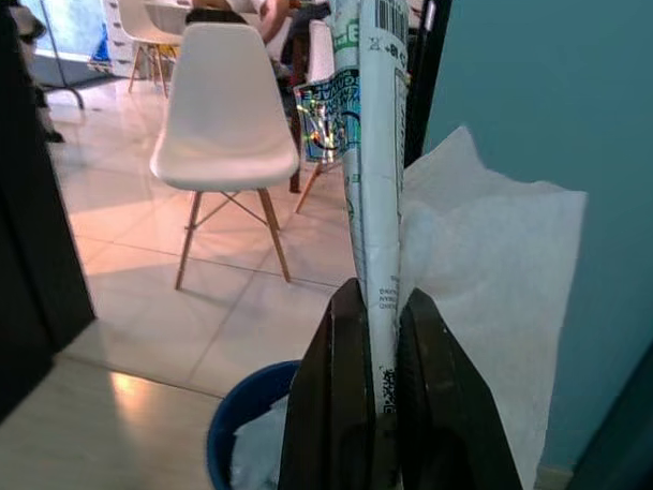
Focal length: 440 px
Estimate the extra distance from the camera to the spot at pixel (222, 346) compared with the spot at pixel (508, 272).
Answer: 108.7cm.
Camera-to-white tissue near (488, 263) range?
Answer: 12.4cm.
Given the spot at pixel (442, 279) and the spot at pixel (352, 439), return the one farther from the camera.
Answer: The spot at pixel (442, 279).
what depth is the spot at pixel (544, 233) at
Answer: 13.0cm.
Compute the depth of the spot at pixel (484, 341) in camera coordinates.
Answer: 11.8cm.
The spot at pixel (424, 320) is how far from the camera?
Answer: 8.1cm.
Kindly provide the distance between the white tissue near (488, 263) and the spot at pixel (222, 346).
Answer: 117.2cm.
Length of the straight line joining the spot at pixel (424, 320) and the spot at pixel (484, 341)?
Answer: 4.6cm.
